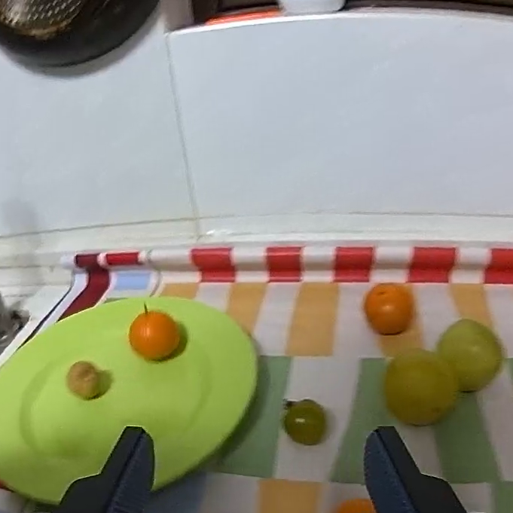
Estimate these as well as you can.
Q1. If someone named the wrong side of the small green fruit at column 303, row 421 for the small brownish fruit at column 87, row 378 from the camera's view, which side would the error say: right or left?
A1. right

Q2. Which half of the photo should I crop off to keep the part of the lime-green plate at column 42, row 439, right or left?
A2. right

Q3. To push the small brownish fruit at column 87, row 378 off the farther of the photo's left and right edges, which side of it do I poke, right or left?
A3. left

